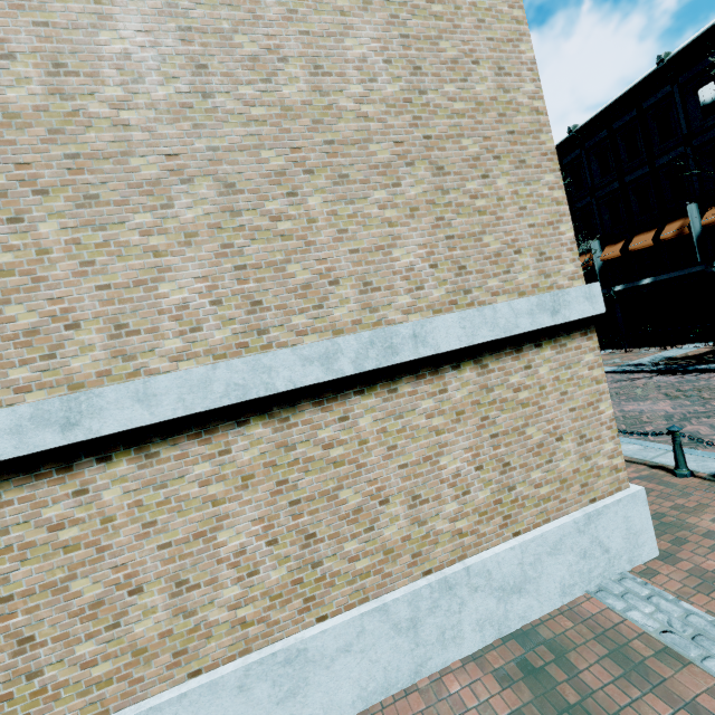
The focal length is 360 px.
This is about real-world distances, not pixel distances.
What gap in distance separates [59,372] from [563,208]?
5681 mm

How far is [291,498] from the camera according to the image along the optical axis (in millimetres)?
3432

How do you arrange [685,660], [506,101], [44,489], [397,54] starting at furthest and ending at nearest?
[506,101] → [397,54] → [685,660] → [44,489]

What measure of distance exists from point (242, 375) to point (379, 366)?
1322 mm

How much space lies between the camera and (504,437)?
4113 millimetres

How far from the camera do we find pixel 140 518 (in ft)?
10.1

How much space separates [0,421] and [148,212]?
2052mm

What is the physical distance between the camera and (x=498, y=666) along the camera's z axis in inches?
139

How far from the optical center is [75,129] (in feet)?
10.2

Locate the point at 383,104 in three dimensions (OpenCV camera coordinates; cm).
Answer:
(29, -277, 391)

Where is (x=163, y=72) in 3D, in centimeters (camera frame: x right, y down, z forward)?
(-180, -265, 331)

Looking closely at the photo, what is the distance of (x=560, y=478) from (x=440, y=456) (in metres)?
1.63

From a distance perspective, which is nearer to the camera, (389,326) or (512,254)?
(389,326)

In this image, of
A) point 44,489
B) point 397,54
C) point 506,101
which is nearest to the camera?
point 44,489

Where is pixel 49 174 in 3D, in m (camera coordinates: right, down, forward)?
(-2.61, -1.55, 3.03)

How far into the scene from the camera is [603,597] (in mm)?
4035

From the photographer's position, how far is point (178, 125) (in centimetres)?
332

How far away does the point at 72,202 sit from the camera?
3062 mm

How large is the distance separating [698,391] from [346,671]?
1301cm

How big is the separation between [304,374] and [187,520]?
1647 mm

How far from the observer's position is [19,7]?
9.94ft

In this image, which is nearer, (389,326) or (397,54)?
(389,326)

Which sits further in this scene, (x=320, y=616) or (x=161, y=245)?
(x=320, y=616)
